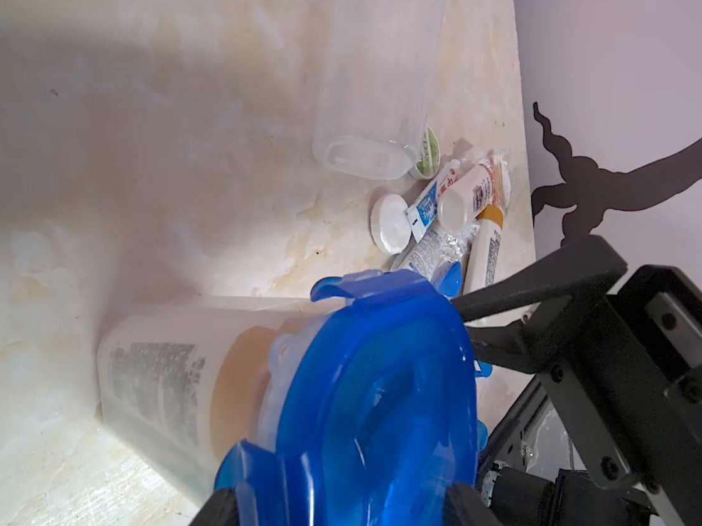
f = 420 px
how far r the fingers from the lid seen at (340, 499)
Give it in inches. 0.1
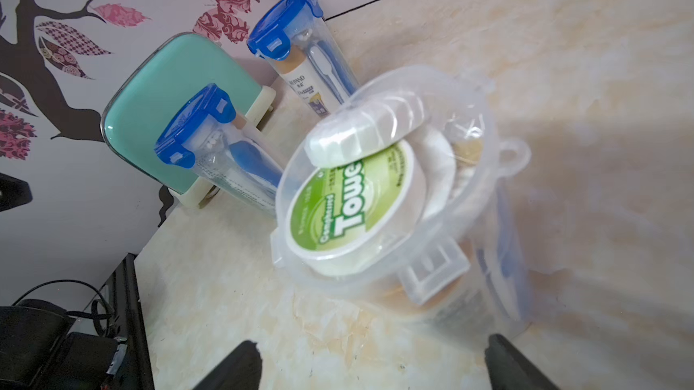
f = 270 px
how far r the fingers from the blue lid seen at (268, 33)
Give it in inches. 11.5
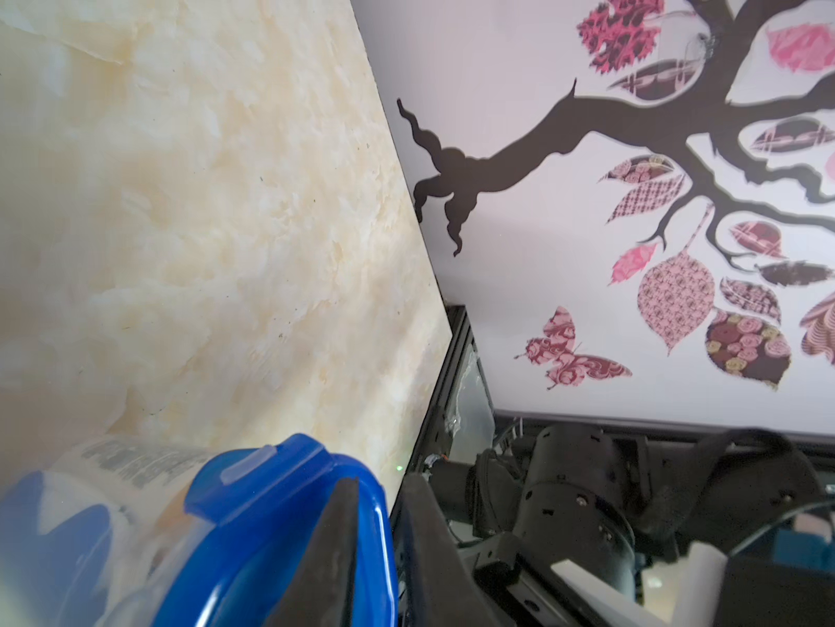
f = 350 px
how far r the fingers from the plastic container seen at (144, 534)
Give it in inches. 2.4
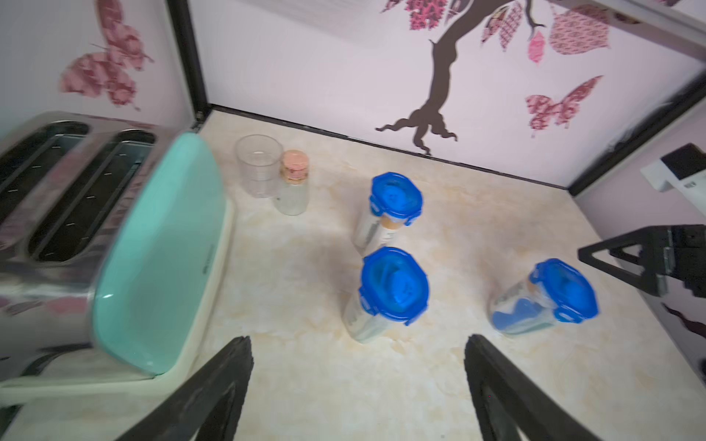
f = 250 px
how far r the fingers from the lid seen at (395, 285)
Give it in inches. 8.0
